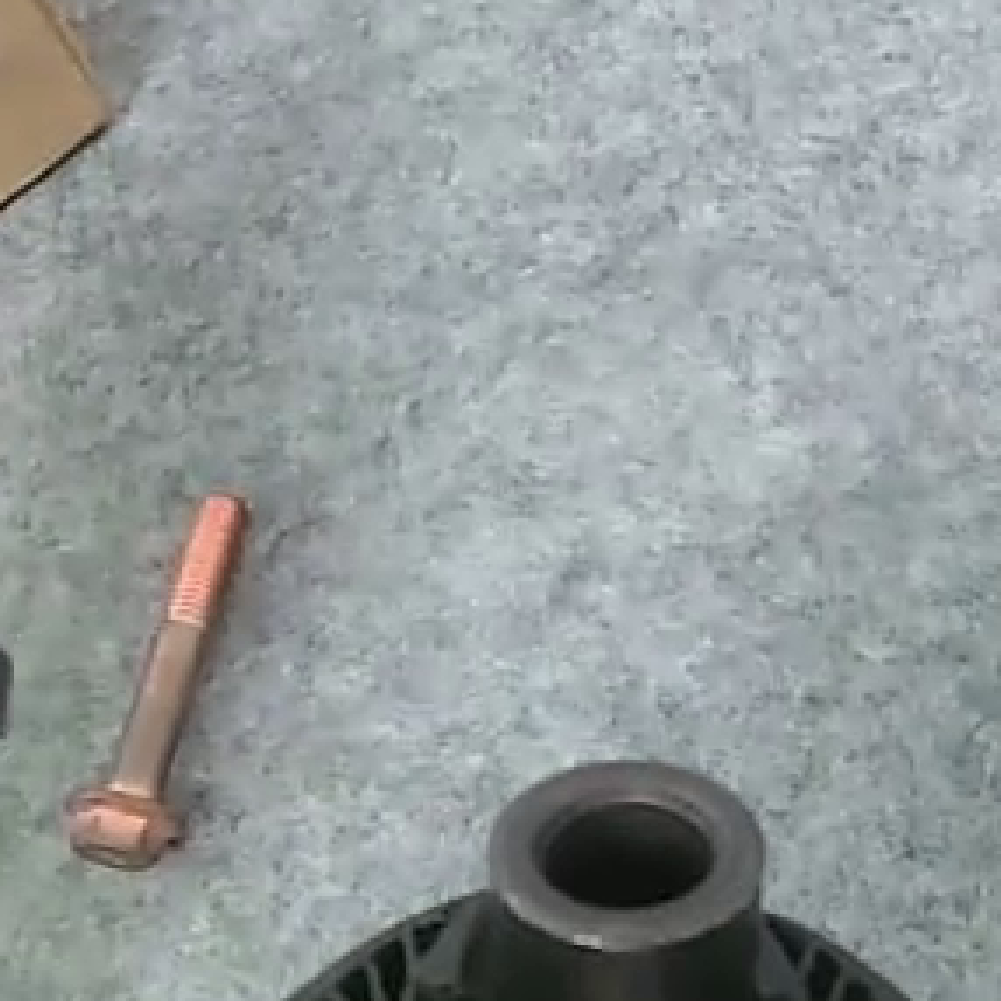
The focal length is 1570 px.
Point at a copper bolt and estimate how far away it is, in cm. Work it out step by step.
Pixel: (120, 827)
Opposite edges: (114, 867), (183, 549)
Span in the image = sqrt((183 - 114)**2 + (867 - 549)**2) = 325 px
Physical span ~ 6.2 cm
Depth = focal length * physical span / span in the image = 1570 * 6.2 / 325 = 30.0 cm
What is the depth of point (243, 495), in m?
0.316
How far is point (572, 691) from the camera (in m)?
0.292
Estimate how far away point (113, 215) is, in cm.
34.4
